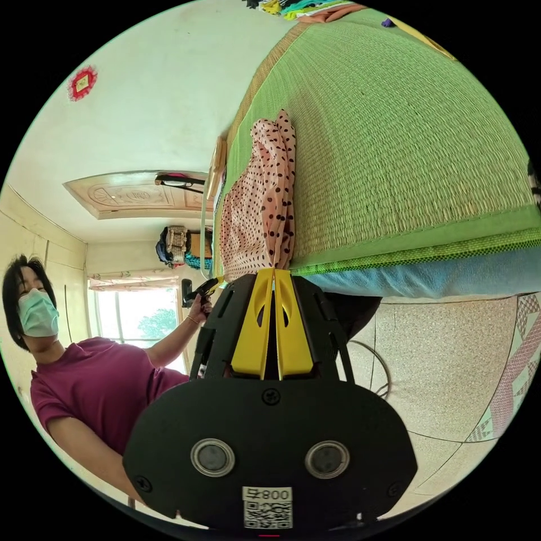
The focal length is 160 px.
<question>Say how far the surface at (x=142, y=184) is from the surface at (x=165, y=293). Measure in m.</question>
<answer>About 2.28m apart.</answer>
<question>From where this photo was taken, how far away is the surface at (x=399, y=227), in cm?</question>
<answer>I'd estimate 10cm.</answer>
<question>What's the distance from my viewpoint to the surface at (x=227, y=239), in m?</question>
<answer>The surface at (x=227, y=239) sits about 0.59m away.</answer>
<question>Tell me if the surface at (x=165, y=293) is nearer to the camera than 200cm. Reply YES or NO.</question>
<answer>NO.</answer>
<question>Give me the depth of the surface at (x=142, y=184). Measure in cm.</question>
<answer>119cm or so.</answer>
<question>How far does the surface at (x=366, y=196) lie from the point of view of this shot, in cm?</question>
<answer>About 13cm.</answer>
